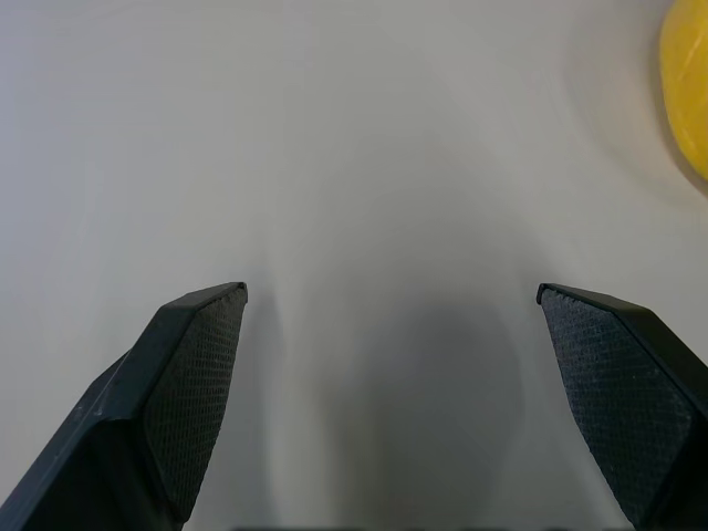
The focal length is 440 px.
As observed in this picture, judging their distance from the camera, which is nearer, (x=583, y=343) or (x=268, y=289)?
(x=583, y=343)

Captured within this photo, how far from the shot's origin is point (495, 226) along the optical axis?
0.12 m

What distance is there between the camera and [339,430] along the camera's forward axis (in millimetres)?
104

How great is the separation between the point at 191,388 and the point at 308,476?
0.140ft

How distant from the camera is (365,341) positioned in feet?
0.37

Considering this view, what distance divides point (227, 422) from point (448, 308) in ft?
0.20

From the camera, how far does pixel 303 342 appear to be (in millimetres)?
114

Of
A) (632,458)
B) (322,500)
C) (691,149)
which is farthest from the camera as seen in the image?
(691,149)

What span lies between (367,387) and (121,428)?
2.43 inches

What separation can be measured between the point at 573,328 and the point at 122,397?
8.0cm

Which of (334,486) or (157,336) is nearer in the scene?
(157,336)

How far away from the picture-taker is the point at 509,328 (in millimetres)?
109

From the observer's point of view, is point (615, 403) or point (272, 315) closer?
point (615, 403)

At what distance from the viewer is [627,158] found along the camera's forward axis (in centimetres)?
13.6

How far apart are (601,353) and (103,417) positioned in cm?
7.9

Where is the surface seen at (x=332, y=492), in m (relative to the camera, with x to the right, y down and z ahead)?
(-0.005, 0.050, 0.097)

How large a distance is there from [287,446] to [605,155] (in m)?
0.13

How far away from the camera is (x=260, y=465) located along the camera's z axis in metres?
0.10

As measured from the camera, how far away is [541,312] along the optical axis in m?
0.11

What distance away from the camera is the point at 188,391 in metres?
0.07

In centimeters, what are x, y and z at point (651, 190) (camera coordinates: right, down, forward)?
(8.9, -2.3, 13.0)

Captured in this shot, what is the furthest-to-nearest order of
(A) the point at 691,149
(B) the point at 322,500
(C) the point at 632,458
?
(A) the point at 691,149 → (B) the point at 322,500 → (C) the point at 632,458

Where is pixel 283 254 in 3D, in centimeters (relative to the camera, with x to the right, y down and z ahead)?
(-2.1, -0.4, 12.7)
